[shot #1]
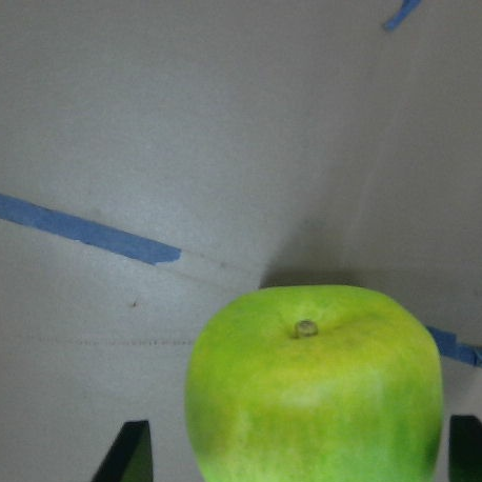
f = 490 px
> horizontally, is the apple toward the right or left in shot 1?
right
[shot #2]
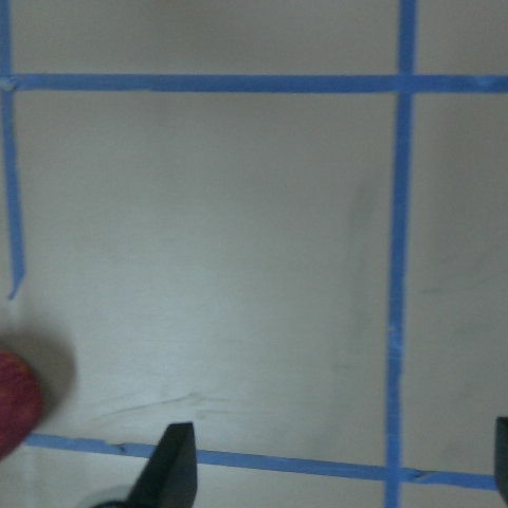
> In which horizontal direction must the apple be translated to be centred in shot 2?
right
